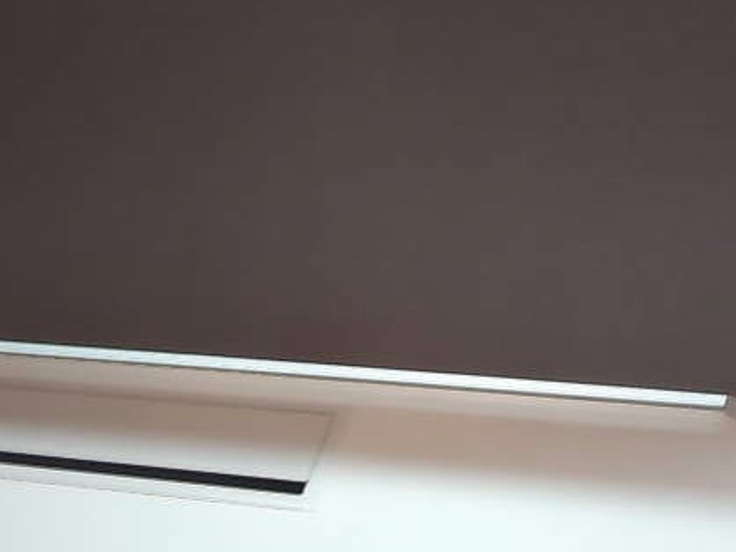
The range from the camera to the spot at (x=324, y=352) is 67.7 centimeters.
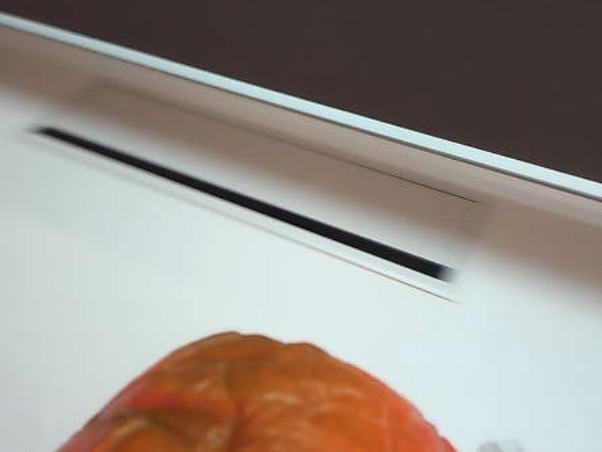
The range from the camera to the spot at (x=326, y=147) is 53.2 centimeters.
